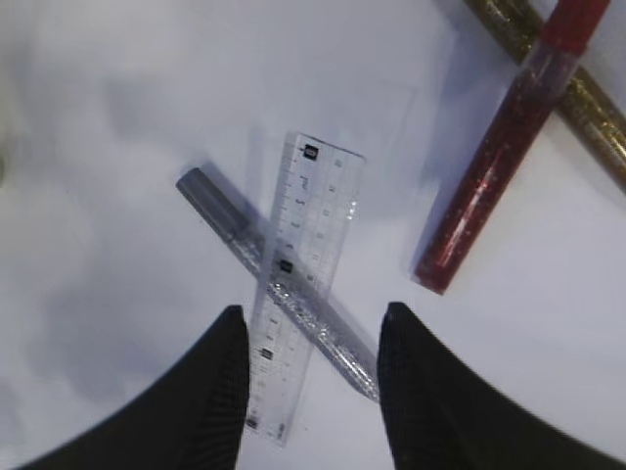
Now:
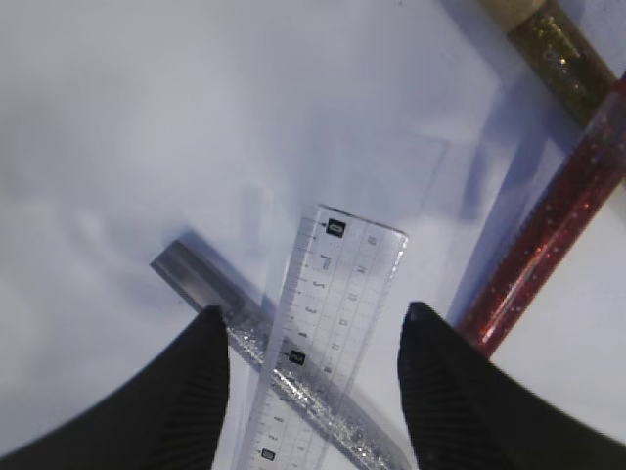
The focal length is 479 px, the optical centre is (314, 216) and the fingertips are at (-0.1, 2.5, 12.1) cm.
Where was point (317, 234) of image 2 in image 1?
[296, 157]
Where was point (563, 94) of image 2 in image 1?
[506, 42]
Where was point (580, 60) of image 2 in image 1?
[521, 16]
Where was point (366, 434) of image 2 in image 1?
[347, 342]
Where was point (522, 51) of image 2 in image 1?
[470, 5]
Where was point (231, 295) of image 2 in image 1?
[238, 216]
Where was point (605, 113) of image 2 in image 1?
[531, 56]
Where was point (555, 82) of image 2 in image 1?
[497, 32]
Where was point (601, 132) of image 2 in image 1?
[529, 72]
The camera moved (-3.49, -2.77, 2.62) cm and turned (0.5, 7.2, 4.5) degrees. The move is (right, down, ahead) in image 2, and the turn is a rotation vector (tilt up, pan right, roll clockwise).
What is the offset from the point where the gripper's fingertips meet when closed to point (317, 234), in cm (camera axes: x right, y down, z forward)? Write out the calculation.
Match in image 1: (296, 157)
Lens distortion: small
Corrected for the turn = (296, 157) rotated by (-0.5, -7.2, -4.5) degrees = (231, 164)
Parallax in x = 231 - 317 = -86 px
Pixels from centre = 231 - 314 = -83 px
Depth = (focal length * move right - pixels from centre * move ahead) / parallax = (479 * (-3.49) - (-83) * 2.62) / (-86) = (-1671.71 - (-217.46)) / (-86) = -1454.25 / (-86) = 16.9 cm
Right of the camera = (x - centre x) * depth / focal length = (317 - 314) * 16.9 / 479 = 0.1 cm
Down from the camera = (y - centre y) * depth / focal length = (234 - 216) * 16.9 / 479 = 0.6 cm
From the fingertips = (right, down, depth) - fingertips = (0.1, 0.6, 16.9) - (-0.1, 2.5, 12.1) = (0.2, -1.9, 4.8) cm
Between the fingers? no
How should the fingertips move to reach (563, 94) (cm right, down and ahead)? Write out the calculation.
Match in image 1: (506, 42)
Lens distortion: small
Corrected for the turn = (506, 42) rotated by (-0.5, -7.2, -4.5) degrees = (425, 42)
Parallax in x = 425 - 563 = -138 px
Pixels from centre = 425 - 314 = 111 px
Depth = (focal length * move right - pixels from centre * move ahead) / parallax = (479 * (-3.49) - 111 * 2.62) / (-138) = (-1671.71 - 290.82) / (-138) = -1962.53 / (-138) = 14.2 cm
Right of the camera = (x - centre x) * depth / focal length = (563 - 314) * 14.2 / 479 = 7.4 cm
Down from the camera = (y - centre y) * depth / focal length = (94 - 216) * 14.2 / 479 = -3.6 cm
From the fingertips = (right, down, depth) - fingertips = (7.4, -3.6, 14.2) - (-0.1, 2.5, 12.1) = (7.5, -6.1, 2.1) cm
Between the fingers? no
